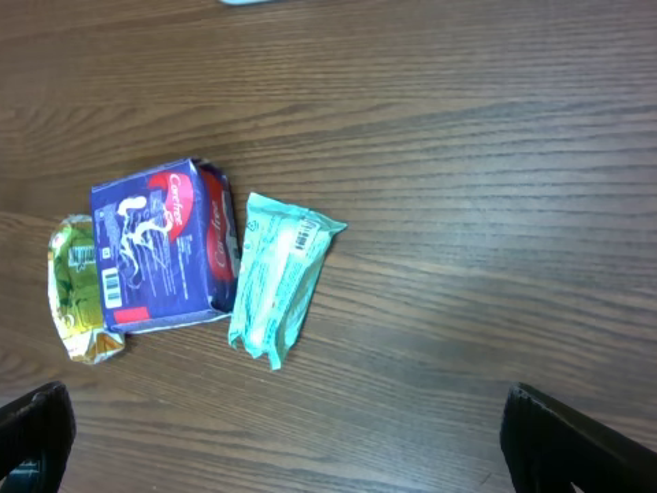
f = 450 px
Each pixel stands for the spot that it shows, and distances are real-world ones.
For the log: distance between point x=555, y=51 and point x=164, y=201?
Straight line: 11.9 in.
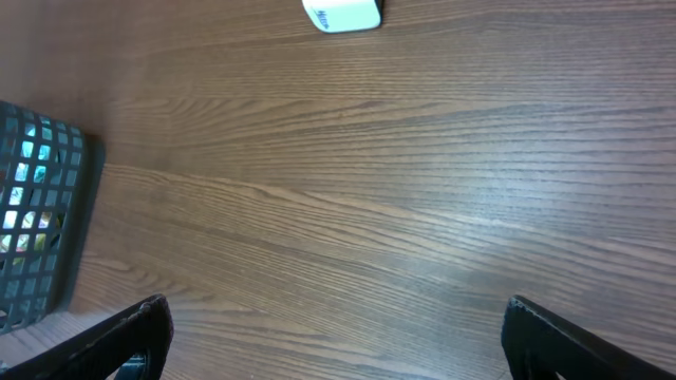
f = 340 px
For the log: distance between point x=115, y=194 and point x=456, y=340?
Straight line: 23.2 in.
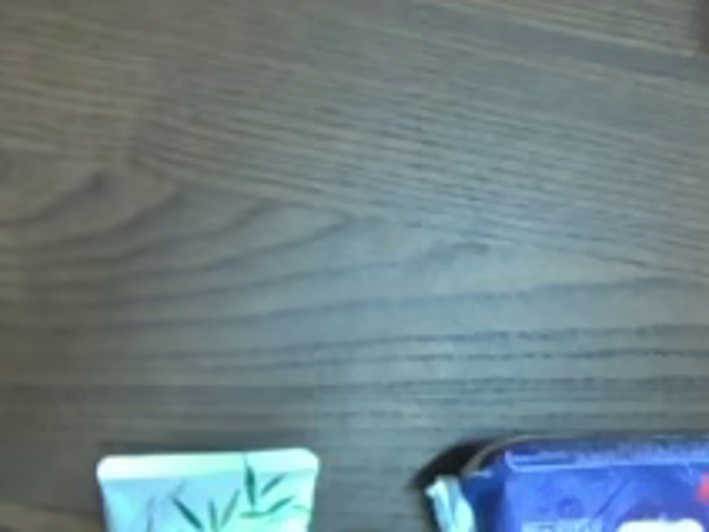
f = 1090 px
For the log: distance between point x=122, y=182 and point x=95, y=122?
Straight line: 1.0 in.
